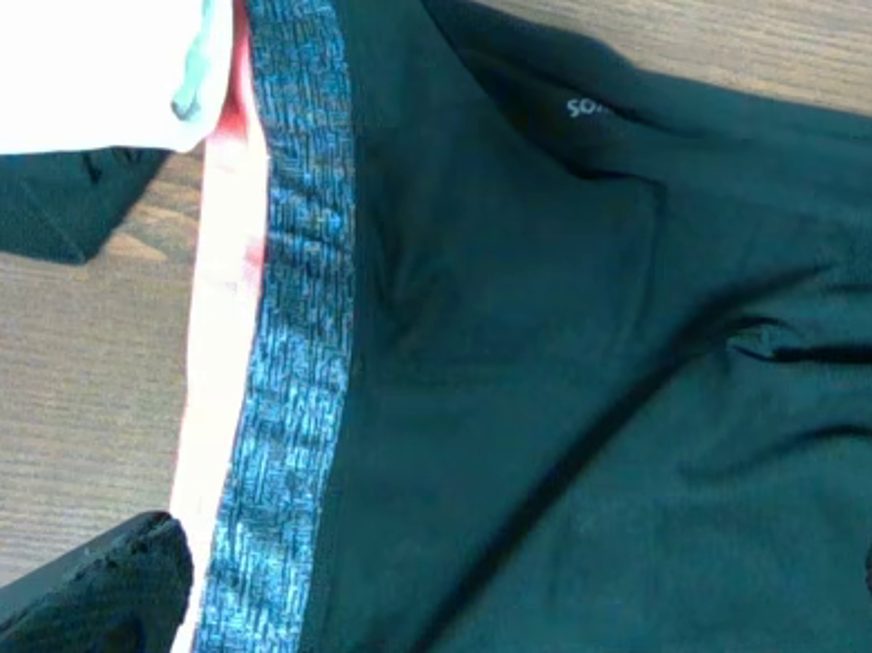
1. Do I correct left or right to get aligned with the black fabric at [39, 204]?
left
2. Suppose you drive the end effector forward by 0.078 m. Would you still come up short of the black fabric at [39, 204]? True or false?
true
